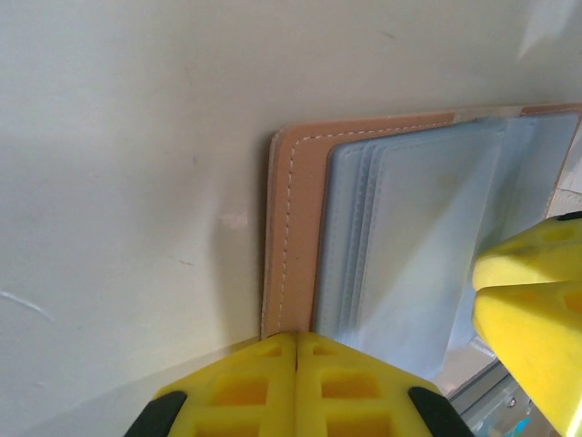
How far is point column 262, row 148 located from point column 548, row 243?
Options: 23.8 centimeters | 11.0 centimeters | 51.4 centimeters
11.0 centimeters
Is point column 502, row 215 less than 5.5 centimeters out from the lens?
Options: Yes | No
No
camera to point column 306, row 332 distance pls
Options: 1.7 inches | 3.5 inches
3.5 inches
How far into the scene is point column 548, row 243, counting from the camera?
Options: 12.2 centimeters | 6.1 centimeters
12.2 centimeters
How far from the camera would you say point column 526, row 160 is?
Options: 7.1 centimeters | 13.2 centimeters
13.2 centimeters
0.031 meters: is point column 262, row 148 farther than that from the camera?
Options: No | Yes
Yes
